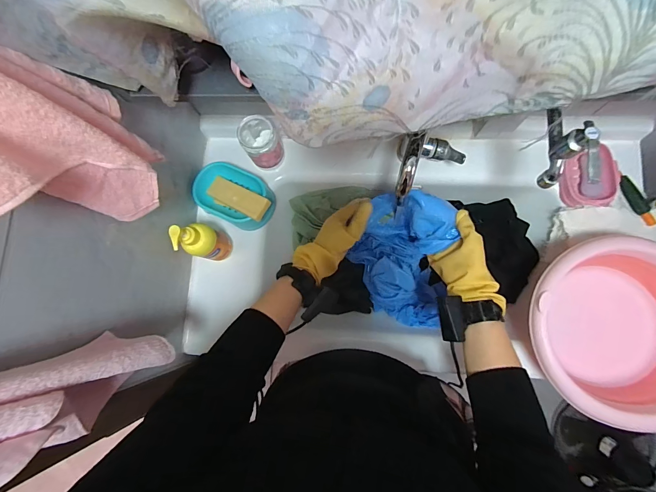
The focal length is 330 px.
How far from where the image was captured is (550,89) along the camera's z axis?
1.008ft

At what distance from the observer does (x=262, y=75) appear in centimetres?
25.1

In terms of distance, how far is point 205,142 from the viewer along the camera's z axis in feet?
2.46

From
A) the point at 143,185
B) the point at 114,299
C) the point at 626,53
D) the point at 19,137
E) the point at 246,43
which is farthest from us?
the point at 114,299

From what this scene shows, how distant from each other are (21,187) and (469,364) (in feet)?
1.83

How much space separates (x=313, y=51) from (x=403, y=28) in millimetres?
74

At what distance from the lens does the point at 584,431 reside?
1201mm

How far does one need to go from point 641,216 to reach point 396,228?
0.47 metres

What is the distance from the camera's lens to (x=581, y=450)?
121.1 centimetres

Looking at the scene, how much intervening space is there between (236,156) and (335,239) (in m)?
0.39

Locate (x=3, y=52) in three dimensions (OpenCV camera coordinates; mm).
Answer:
(-297, -177, 302)

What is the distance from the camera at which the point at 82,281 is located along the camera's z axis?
0.45 m

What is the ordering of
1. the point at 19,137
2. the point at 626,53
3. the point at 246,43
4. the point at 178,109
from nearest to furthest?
1. the point at 246,43
2. the point at 626,53
3. the point at 19,137
4. the point at 178,109

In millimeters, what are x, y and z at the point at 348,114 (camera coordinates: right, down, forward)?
(19, -120, 300)

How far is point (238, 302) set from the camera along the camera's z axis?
725mm

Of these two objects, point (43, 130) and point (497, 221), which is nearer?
point (43, 130)

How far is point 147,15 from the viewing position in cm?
24.8

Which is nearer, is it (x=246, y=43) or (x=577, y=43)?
(x=246, y=43)

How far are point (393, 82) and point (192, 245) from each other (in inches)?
17.88

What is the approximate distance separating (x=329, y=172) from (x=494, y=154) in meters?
0.35

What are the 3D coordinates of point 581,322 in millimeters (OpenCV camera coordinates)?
(525, 159, 685)

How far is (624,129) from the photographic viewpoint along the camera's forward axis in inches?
26.35

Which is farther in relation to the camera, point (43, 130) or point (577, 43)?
point (43, 130)
